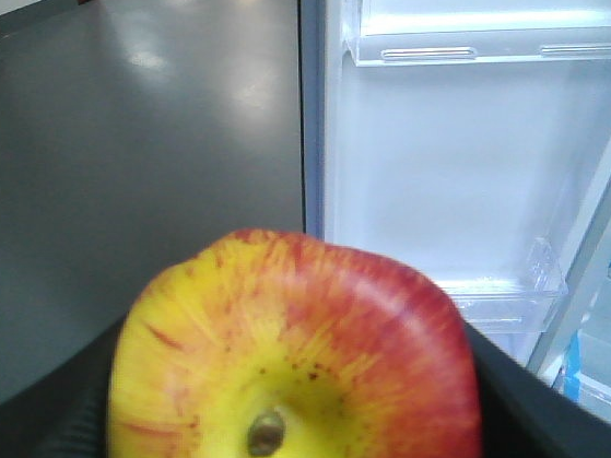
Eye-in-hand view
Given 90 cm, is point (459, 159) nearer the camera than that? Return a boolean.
true
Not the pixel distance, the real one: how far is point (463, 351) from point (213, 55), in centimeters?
306.6 cm
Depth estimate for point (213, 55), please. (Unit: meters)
2.947 m
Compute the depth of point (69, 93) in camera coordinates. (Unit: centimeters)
267.5 cm
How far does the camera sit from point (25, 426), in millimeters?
72 mm
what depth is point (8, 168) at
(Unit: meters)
2.222 m
